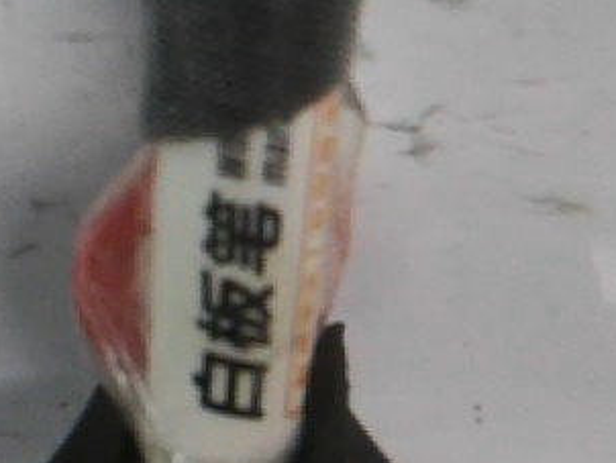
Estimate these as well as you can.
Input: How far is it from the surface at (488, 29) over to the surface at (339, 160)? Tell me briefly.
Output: roughly 24 mm
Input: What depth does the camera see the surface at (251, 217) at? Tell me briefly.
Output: The surface at (251, 217) sits about 88 mm away.
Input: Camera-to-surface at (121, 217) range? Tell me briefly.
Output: Looks like 95 mm.
